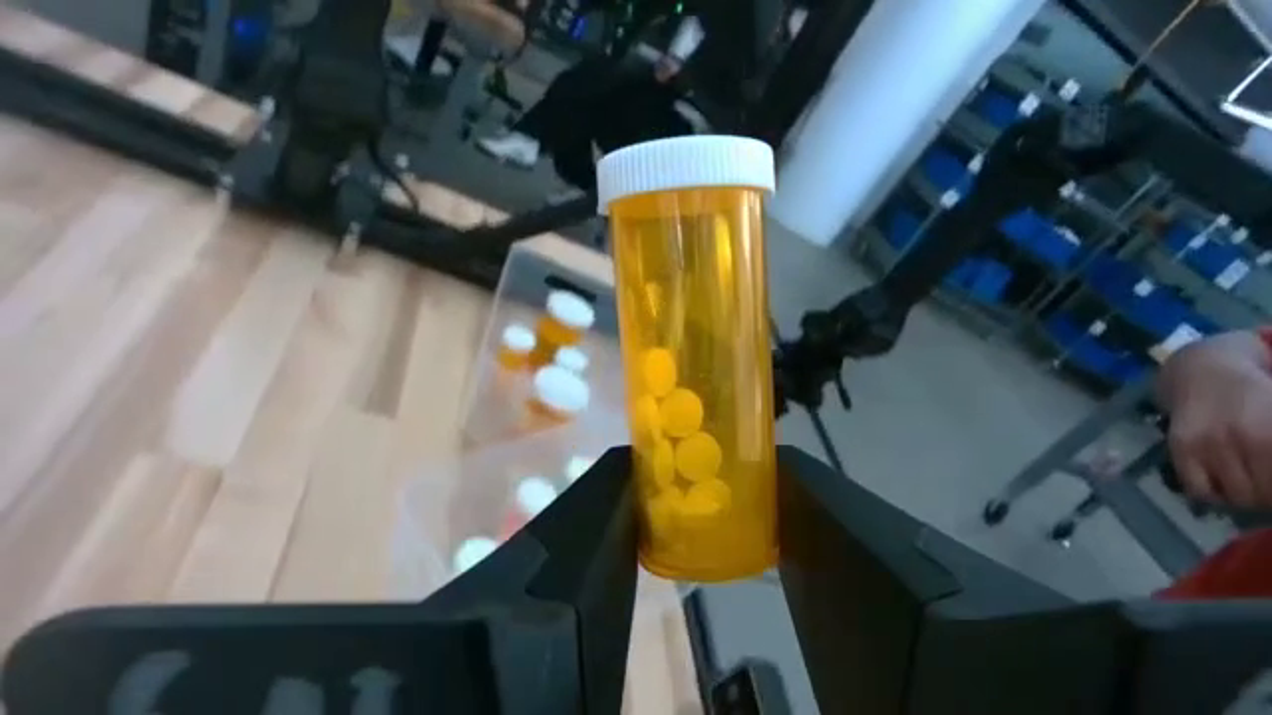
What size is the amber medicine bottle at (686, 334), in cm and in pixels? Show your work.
Real size ~ 6.9 cm
Edge pixels: (685, 136), (689, 582)
Size in the image = sqrt((689 - 685)**2 + (582 - 136)**2) = 446 px
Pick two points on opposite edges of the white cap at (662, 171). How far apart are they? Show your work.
Real size ~ 2.7 cm
Edge pixels: (597, 180), (773, 158)
Size in the image = sqrt((773 - 597)**2 + (180 - 158)**2) = 177 px
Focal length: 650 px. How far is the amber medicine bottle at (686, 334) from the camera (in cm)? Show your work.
Depth = focal length * real size / size in the image = 650 * 6.9 / 446 = 10.1 cm
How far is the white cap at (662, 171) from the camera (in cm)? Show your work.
Depth = focal length * real size / size in the image = 650 * 2.7 / 177 = 9.9 cm
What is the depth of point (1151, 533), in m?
2.625
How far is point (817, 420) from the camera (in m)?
2.784
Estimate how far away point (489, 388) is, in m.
0.500
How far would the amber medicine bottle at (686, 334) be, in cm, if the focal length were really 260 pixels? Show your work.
Depth = focal length * real size / size in the image = 260 * 6.9 / 446 = 4.0 cm
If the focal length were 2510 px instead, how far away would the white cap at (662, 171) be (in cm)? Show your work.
Depth = focal length * real size / size in the image = 2510 * 2.7 / 177 = 38.3 cm
